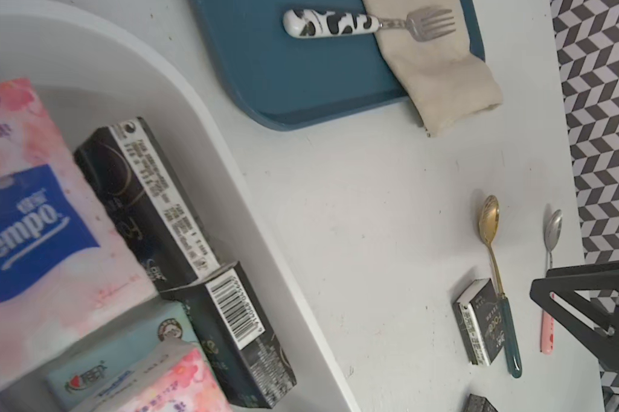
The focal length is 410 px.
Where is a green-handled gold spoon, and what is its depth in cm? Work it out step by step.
Position in the image: (488, 216)
Edges: (486, 200), (510, 372)
Apparent size = √((510 - 486)² + (372 - 200)²) = 174 px
Physical size ≈ 17.1 cm
Depth = focal length · physical size / apparent size = 410 · 17.1 / 174 = 40.3 cm
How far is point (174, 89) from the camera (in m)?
0.149
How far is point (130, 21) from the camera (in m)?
0.201
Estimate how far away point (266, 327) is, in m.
0.181
